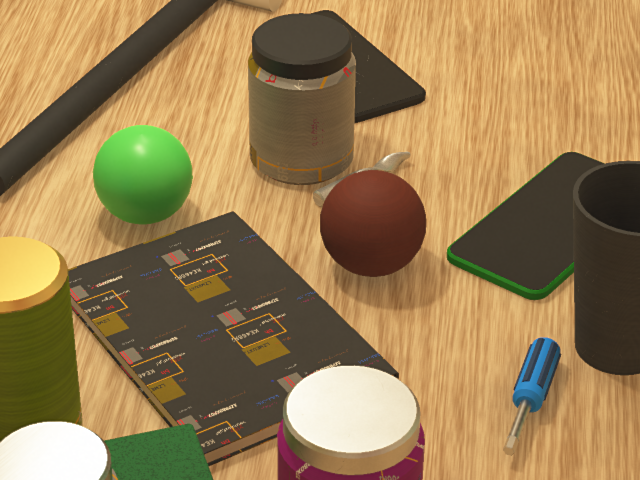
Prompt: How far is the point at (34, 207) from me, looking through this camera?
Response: About 1223 millimeters.

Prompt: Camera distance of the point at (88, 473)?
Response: 839 millimeters or so.

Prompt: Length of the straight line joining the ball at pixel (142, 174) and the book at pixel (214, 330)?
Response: My estimate is 128 millimeters.

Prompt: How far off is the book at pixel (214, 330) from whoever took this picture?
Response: The depth is 1100 millimeters.

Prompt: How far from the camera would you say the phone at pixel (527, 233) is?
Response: It's about 1190 millimeters away.

